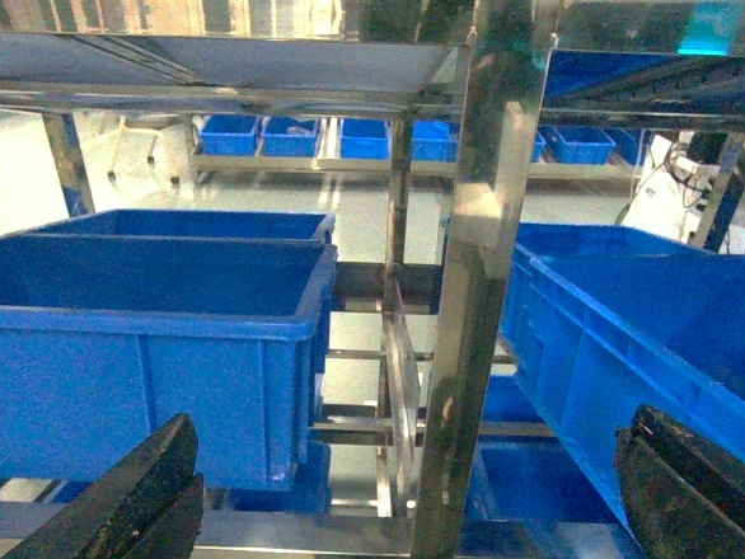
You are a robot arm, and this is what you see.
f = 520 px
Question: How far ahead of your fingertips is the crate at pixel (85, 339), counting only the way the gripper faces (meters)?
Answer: 0.273 m

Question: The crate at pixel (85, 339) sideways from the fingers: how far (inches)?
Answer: 9.2 in left

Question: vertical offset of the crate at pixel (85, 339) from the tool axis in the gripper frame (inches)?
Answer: 6.2 in down

